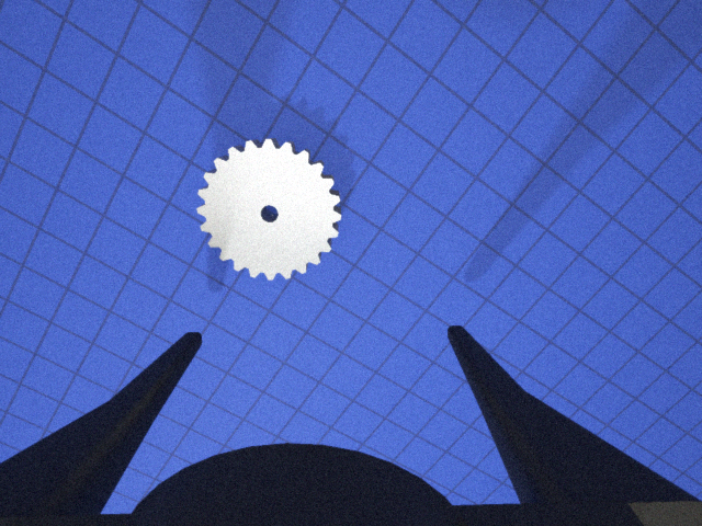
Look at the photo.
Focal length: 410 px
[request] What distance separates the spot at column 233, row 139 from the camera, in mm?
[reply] 144 mm
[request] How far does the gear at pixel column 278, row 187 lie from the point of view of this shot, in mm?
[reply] 139 mm
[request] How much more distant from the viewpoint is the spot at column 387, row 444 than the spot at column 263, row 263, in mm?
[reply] 43 mm
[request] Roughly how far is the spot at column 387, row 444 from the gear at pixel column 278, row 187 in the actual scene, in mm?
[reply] 128 mm
